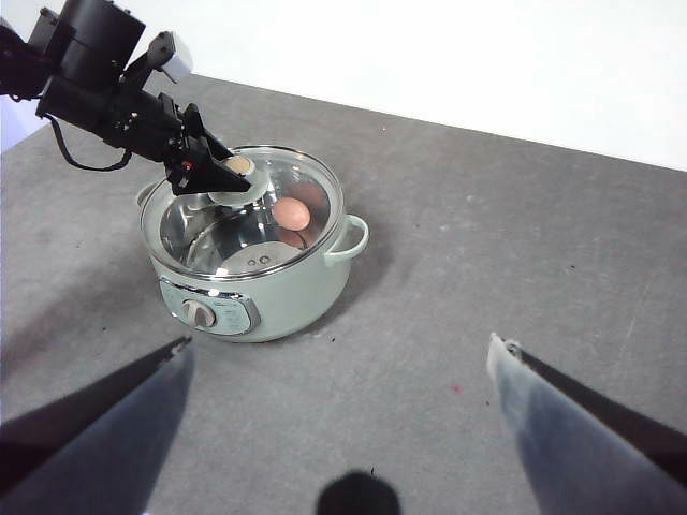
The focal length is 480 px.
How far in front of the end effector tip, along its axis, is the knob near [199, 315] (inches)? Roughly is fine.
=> Around 14 in
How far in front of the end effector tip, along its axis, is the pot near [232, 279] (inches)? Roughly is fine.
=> Around 14 in
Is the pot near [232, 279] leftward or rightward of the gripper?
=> Left
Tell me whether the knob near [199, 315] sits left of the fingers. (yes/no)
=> Yes
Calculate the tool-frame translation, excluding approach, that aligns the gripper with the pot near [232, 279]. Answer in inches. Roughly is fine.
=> Left: 5 in / down: 5 in
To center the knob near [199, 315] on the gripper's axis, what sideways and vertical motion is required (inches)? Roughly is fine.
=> Left: 7 in / down: 7 in
